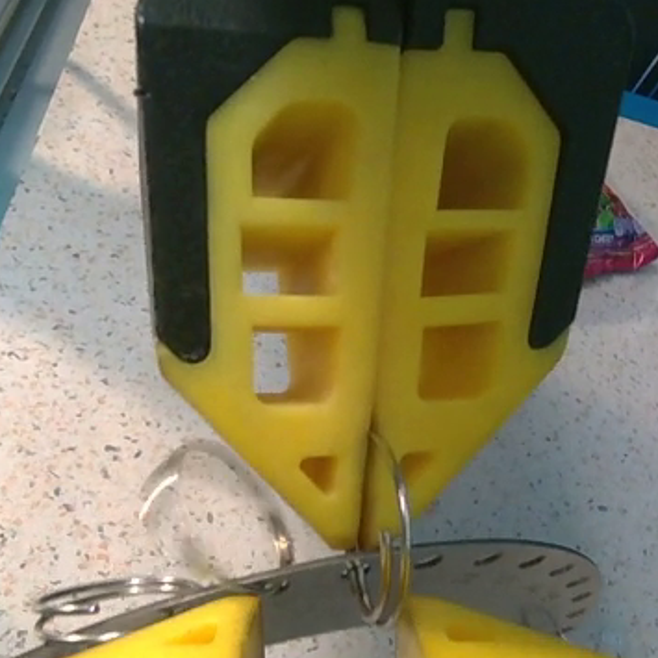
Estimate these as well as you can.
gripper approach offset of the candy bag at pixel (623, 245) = 37.8 centimetres.
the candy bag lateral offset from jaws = Right: 19.0 centimetres.
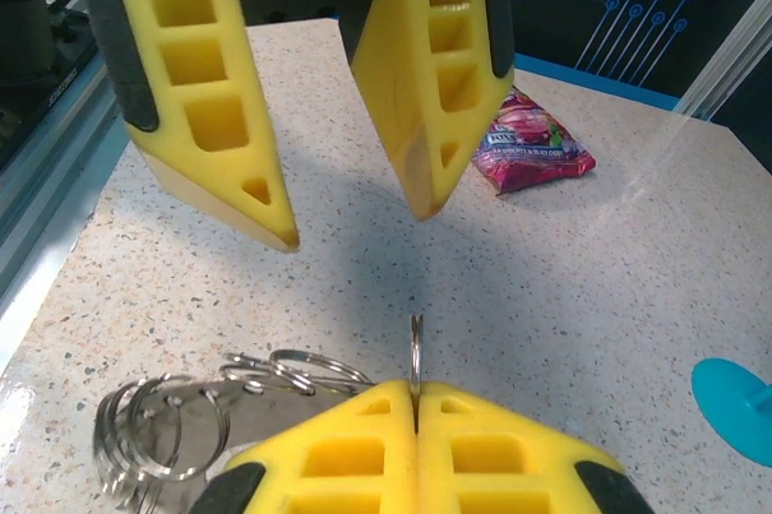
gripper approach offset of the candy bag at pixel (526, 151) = 34.4 centimetres.
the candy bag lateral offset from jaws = Right: 9.6 centimetres.
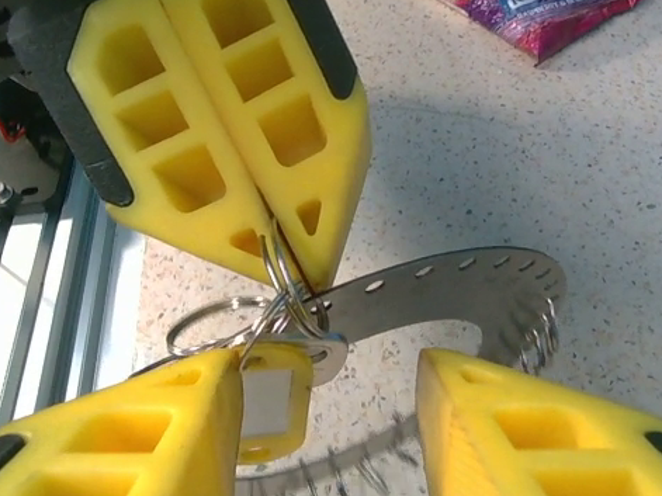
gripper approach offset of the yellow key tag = 0.6 centimetres.
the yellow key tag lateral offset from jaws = Left: 0.9 centimetres.
